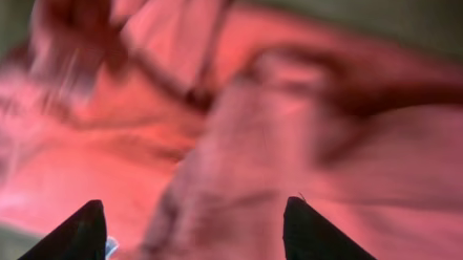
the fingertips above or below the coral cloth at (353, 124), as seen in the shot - below
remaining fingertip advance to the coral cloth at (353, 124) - 90 millimetres
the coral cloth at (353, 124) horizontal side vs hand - right
